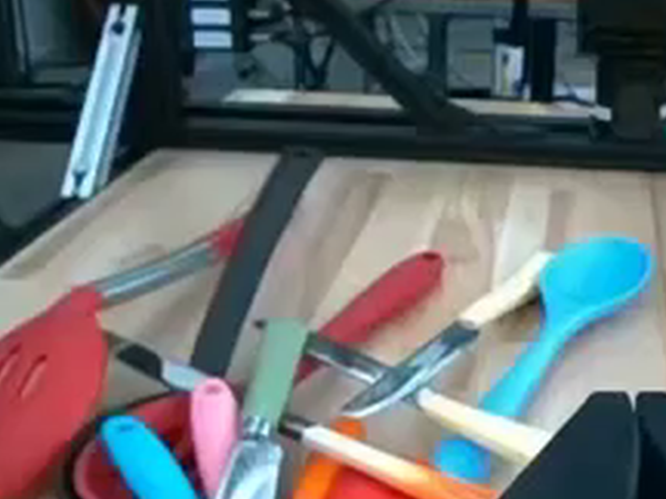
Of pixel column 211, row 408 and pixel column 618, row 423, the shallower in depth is pixel column 618, row 423.
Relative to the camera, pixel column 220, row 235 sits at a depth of 24.0 in.
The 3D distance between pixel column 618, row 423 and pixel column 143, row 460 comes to 11.1 in.
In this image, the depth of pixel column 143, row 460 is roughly 14.0 in.
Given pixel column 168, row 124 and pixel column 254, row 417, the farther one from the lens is pixel column 168, row 124.
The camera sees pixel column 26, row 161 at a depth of 33.1 in.
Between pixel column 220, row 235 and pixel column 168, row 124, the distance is 10.3 in.
